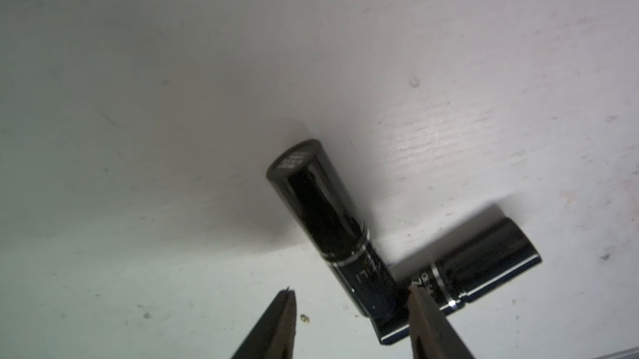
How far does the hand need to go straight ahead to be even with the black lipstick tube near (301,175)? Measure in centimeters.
roughly 0.5cm
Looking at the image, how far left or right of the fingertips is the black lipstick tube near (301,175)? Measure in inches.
left: 0.6in
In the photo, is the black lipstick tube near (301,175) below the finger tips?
no
